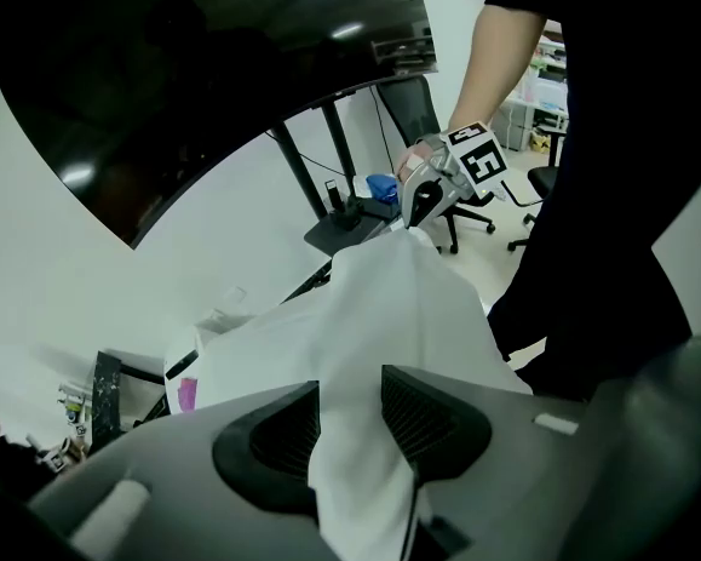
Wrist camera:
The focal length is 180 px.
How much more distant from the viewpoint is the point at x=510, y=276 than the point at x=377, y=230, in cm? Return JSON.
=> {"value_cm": 34.9}
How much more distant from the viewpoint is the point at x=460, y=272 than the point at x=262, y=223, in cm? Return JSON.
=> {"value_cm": 22.5}
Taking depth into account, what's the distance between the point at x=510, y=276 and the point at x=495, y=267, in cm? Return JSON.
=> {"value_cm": 11.3}
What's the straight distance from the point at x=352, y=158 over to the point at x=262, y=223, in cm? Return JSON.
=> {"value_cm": 62.4}
